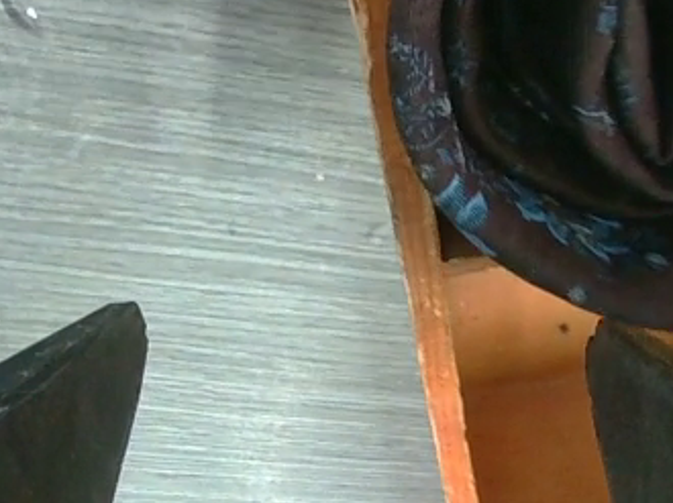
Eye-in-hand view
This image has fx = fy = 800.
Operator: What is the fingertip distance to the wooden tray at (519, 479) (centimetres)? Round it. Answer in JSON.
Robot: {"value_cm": 7}
